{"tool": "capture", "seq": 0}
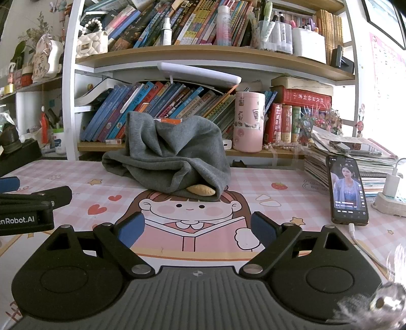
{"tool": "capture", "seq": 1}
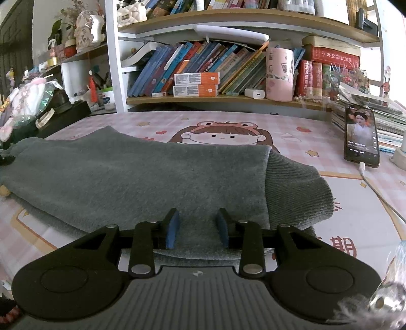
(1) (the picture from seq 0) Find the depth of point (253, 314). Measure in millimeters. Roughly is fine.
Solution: I'd estimate 36 mm.
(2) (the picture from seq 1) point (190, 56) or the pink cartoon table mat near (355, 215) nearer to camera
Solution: It's the pink cartoon table mat near (355, 215).
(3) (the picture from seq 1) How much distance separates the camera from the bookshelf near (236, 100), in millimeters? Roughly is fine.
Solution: Maybe 547 mm.
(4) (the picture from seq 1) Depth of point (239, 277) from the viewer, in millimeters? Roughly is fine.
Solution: Estimated at 52 mm.
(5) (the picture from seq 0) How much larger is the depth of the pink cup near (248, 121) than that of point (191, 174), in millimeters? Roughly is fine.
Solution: That's about 146 mm.
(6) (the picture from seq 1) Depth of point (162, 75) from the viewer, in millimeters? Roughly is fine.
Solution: About 632 mm.
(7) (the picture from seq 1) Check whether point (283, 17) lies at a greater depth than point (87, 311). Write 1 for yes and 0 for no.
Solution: 1
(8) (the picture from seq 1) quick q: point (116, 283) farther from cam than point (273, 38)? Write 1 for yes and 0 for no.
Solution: 0
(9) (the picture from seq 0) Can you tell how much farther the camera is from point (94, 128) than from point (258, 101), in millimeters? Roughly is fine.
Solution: Roughly 120 mm farther from the camera.
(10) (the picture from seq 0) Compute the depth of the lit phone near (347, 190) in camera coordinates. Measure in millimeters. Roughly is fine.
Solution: Its depth is about 254 mm.
